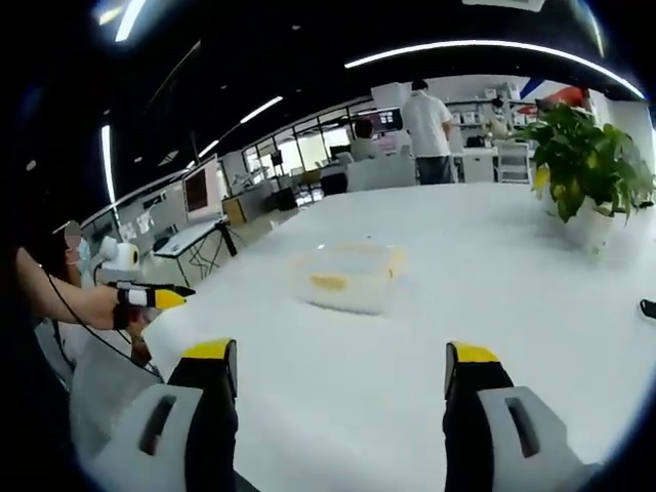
[request] Which object has the greater depth, the surface at <181, 153> or the surface at <411, 123>?
[reply] The surface at <181, 153>
[request] Work out how far the surface at <405, 399> is from the surface at <317, 125>. (Unit: meters)
[reply] Approximately 6.49 m
[request] I want to know how far the surface at <458, 88> is from the camera. (Unit: meters)
[reply] Approximately 3.73 m
